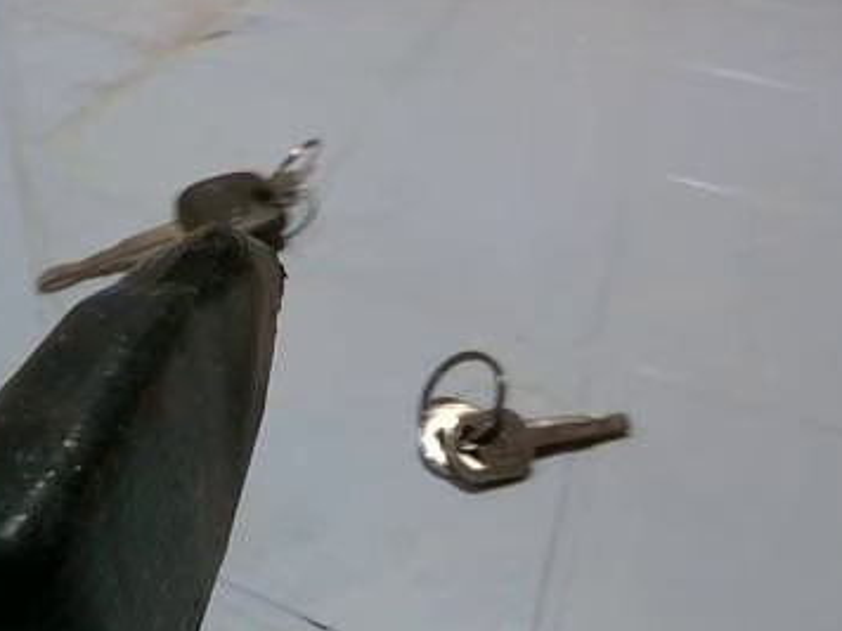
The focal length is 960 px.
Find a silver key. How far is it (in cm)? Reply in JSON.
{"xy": [251, 202], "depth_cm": 30.8}
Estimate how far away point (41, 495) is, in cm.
5.8
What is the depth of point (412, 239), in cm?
31.8
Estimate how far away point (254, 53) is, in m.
0.432
